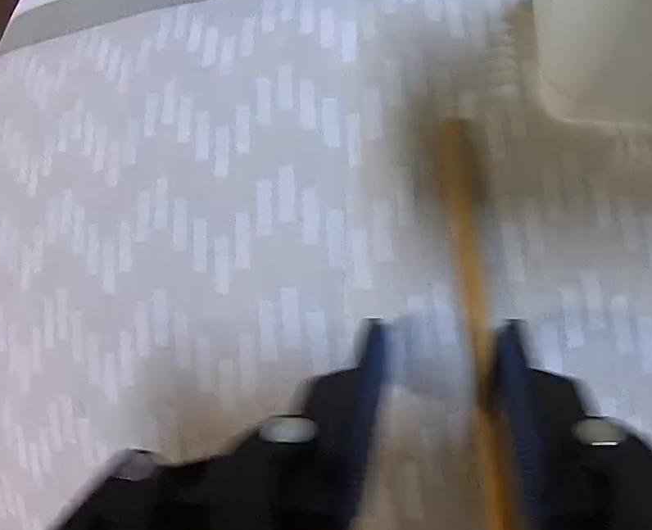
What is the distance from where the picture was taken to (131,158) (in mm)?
159

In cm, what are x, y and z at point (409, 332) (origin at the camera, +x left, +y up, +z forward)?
(-2.1, -1.8, 13.0)

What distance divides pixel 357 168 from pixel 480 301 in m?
0.050

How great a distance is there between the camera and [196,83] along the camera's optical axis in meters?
0.158

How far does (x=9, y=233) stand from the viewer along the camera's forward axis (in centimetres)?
16.8

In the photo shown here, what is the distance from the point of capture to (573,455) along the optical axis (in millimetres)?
72

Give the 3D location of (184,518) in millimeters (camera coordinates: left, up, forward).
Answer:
(26, -43, 77)

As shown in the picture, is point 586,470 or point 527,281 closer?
point 586,470

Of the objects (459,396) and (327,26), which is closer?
(459,396)

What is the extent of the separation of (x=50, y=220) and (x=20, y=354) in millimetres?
49

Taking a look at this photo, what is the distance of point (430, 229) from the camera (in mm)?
133

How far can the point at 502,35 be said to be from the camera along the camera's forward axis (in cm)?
13.7

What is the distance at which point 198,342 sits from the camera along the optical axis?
143mm

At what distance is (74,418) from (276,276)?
0.087 metres

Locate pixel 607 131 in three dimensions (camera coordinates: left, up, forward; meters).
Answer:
(-0.080, 0.038, 0.126)

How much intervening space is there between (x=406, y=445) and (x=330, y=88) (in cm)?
10.4

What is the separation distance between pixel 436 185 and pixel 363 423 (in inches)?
2.81

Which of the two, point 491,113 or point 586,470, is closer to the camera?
point 586,470

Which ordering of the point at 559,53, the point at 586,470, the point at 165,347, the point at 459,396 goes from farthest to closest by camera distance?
the point at 165,347
the point at 459,396
the point at 559,53
the point at 586,470

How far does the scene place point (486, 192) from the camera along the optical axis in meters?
0.131

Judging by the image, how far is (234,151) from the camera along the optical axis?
15.0 centimetres

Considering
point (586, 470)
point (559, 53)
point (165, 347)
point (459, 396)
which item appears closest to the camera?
point (586, 470)

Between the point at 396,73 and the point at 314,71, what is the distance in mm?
26
